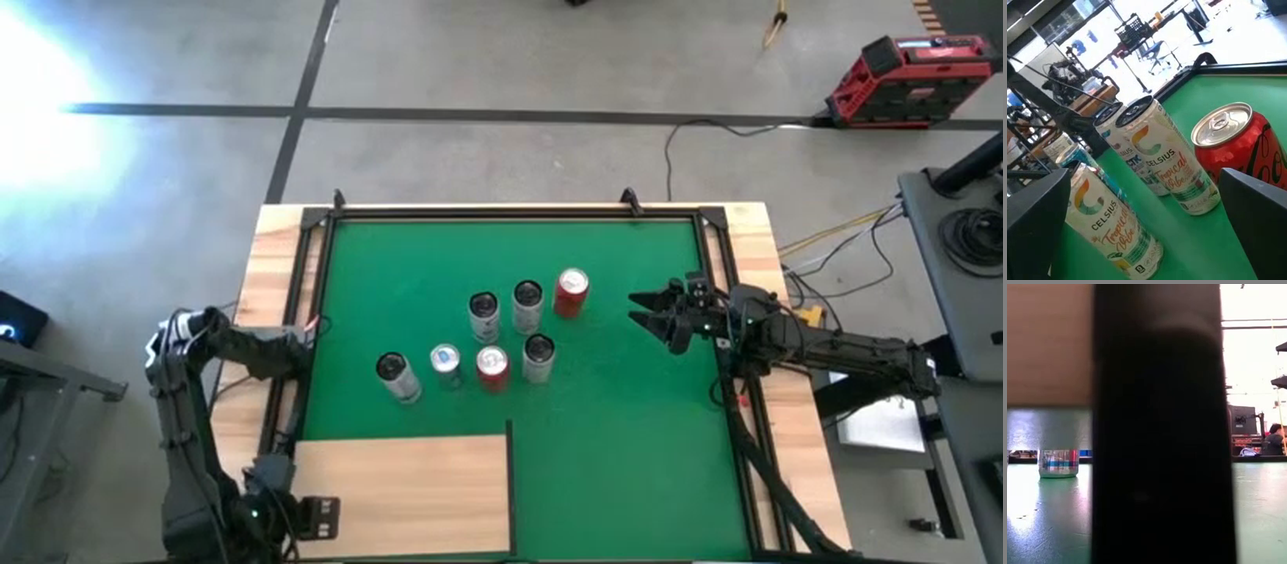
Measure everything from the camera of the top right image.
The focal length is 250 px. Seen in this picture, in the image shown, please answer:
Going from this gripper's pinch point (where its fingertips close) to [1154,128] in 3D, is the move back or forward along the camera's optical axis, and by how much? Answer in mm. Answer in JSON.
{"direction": "forward", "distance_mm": 174}

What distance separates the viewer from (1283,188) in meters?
0.216

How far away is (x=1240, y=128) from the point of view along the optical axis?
0.668 ft

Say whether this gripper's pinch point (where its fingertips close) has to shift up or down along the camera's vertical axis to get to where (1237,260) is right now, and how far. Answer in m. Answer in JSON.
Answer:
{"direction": "down", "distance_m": 0.102}

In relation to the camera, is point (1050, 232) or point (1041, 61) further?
point (1041, 61)

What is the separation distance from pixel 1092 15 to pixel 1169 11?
1.084 meters

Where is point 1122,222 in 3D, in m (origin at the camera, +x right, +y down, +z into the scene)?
(-0.028, 0.092, 0.278)

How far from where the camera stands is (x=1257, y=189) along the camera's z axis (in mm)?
85

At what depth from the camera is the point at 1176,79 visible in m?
0.793

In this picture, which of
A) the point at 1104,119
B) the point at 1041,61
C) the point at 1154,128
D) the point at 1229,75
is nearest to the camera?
the point at 1154,128

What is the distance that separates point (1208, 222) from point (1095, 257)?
0.633 ft

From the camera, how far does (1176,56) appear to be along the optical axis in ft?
11.633

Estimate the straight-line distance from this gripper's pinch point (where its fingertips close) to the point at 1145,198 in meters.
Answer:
0.341

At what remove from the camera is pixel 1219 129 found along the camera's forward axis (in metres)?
0.219

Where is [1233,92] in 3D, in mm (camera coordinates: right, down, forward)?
(183, -102, 552)

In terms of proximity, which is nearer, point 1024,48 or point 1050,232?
point 1050,232

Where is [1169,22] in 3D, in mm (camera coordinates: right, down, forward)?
(308, -1613, 3485)

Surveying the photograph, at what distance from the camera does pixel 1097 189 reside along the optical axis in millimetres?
264

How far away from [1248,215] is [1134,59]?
11.783 ft

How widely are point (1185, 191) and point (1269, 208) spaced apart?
0.793ft

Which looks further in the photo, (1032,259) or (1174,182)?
(1174,182)

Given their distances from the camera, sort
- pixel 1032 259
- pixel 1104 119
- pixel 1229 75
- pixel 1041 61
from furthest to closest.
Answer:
pixel 1041 61 > pixel 1229 75 > pixel 1104 119 > pixel 1032 259

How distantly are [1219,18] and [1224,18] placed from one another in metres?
0.088

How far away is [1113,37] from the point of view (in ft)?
11.492

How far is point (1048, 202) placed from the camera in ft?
0.263

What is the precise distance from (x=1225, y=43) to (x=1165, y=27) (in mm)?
841

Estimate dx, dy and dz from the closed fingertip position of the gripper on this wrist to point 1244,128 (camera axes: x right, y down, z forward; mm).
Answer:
(73, -28, 93)
